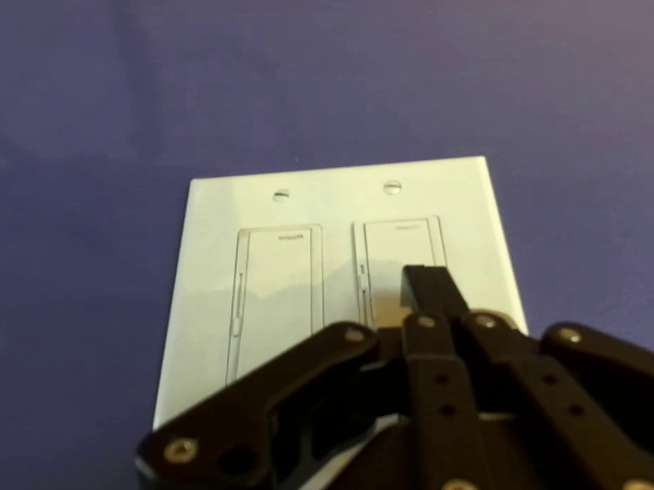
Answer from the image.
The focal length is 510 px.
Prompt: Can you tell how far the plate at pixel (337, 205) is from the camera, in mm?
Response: Approximately 212 mm

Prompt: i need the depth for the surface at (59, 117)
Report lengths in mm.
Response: Approximately 250 mm

